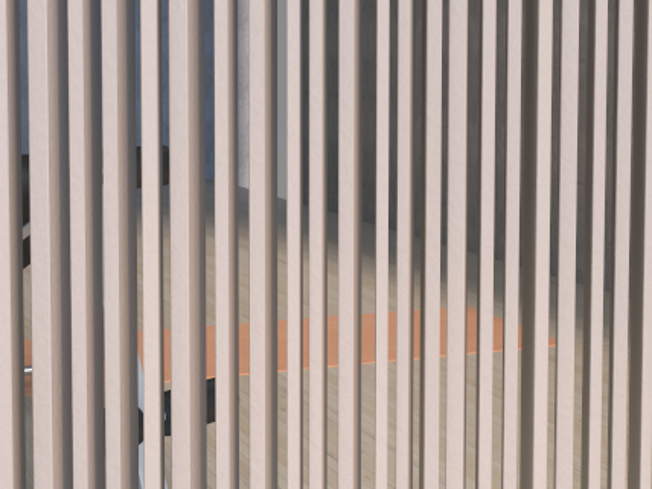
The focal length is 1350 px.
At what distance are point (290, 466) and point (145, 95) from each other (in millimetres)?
346

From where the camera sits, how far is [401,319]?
1212mm

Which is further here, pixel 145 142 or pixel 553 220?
pixel 553 220

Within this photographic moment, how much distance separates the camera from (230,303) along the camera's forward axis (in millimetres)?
1158

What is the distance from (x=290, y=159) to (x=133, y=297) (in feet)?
0.58

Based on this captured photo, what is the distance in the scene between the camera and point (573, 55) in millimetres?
1241

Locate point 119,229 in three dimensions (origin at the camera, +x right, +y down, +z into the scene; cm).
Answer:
(-17, -1, 111)

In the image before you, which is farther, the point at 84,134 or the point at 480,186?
the point at 480,186

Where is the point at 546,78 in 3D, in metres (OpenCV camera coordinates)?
(0.20, -0.15, 1.23)

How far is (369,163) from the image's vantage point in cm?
752

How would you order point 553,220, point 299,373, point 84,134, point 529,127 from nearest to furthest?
1. point 84,134
2. point 299,373
3. point 529,127
4. point 553,220

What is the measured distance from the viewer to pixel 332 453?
3.21 metres

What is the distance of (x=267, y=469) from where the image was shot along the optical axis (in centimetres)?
119

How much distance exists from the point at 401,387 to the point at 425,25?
0.33 metres

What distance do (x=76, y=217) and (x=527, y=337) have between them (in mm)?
457

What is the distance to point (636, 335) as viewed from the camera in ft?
4.40

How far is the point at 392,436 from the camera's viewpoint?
3347 mm

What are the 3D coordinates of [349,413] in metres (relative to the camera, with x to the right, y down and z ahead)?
(0.02, 0.15, 1.20)

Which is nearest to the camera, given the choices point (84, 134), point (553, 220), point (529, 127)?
point (84, 134)

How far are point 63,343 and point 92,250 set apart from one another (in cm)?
8

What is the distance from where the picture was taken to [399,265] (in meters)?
1.21

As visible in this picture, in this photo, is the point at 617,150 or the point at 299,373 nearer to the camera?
the point at 299,373

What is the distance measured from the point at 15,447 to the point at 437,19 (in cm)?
51
